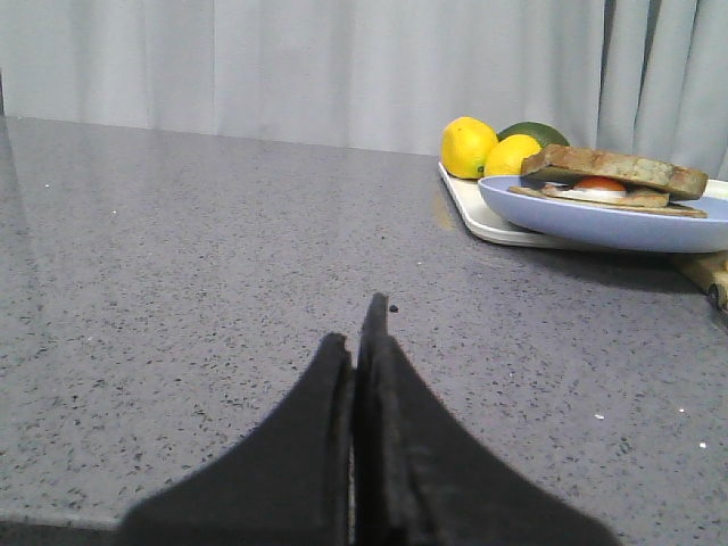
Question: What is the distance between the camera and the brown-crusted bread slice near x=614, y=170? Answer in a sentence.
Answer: The range from the camera to the brown-crusted bread slice near x=614, y=170 is 0.455 metres.

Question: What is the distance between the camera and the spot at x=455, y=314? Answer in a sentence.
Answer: The range from the camera to the spot at x=455, y=314 is 0.345 metres.

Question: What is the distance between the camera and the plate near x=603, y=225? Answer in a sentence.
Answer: The range from the camera to the plate near x=603, y=225 is 0.388 metres.

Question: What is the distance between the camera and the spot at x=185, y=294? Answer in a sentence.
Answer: The range from the camera to the spot at x=185, y=294 is 0.342 metres.

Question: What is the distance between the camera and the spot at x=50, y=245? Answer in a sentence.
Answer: The range from the camera to the spot at x=50, y=245 is 0.393 metres.

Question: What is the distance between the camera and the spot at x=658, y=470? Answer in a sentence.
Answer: The range from the camera to the spot at x=658, y=470 is 0.233 metres.

